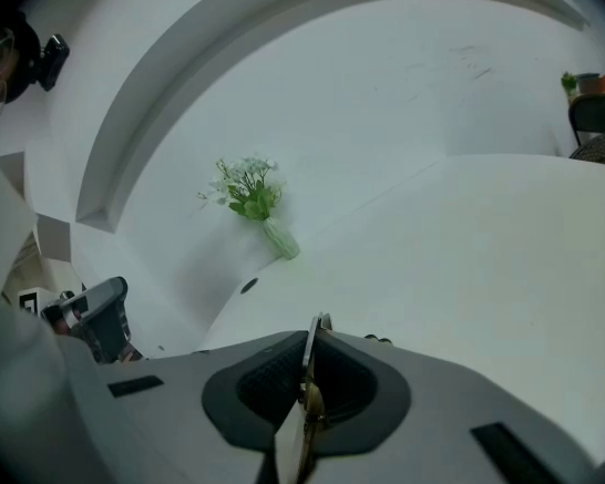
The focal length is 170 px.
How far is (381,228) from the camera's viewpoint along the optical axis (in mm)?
302

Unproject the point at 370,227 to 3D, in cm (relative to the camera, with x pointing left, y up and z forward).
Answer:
(-14.2, 3.1, 33.2)

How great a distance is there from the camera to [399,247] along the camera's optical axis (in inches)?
8.89

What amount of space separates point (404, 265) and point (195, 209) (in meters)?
0.616

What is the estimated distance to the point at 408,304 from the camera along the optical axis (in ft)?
0.480

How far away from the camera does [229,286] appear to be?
24.40 inches

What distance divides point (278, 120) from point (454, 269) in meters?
0.507

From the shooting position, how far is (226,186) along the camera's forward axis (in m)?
0.311

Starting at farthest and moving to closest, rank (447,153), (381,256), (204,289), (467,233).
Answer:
(204,289) → (447,153) → (381,256) → (467,233)

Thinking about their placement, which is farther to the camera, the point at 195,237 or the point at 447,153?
the point at 195,237

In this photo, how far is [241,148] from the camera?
0.442 metres

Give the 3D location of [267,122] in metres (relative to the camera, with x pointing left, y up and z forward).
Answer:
(0.101, 0.332, 0.409)

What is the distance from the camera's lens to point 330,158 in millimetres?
425

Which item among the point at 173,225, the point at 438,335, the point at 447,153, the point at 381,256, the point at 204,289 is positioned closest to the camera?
the point at 438,335

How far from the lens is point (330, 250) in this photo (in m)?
0.359

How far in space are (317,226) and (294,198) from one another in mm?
106

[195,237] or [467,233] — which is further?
[195,237]

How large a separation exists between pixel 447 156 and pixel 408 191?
0.712ft

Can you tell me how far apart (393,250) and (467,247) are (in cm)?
10.2

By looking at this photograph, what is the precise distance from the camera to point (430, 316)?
11.9cm

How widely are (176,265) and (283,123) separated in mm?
669

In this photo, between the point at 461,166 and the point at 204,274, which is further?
the point at 204,274

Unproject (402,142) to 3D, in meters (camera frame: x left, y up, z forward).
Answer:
(-0.274, 0.282, 0.381)
